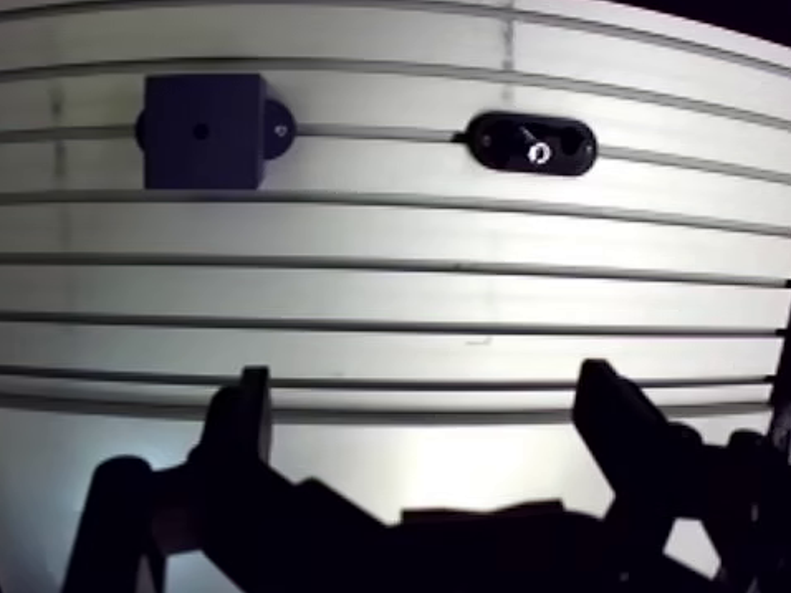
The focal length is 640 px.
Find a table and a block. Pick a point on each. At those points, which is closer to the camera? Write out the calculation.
Table: at (361, 303), depth ≈ 49.6 cm
Block: at (181, 153), depth ≈ 39.3 cm
Depths: 39.3 < 49.6
Closer to the camera: block
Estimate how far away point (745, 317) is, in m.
0.500
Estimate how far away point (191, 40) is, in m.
0.436
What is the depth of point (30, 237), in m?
0.478
